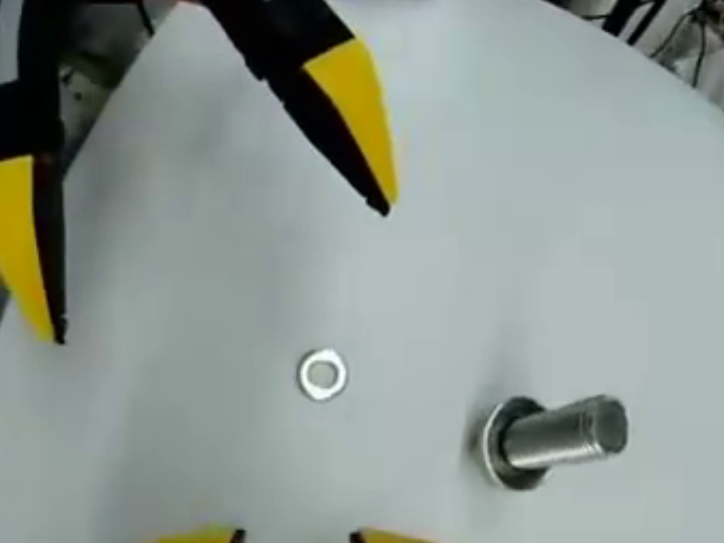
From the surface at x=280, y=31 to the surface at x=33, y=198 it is 0.08 meters.
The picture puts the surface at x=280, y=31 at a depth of 0.11 meters.
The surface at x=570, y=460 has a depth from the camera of 0.13 meters.
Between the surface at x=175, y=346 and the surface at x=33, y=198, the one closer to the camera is the surface at x=33, y=198.
